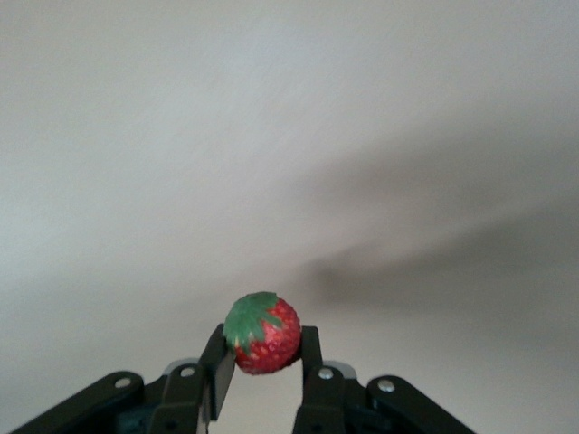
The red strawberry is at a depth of 5.3 inches.
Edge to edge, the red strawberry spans 1.1 inches.
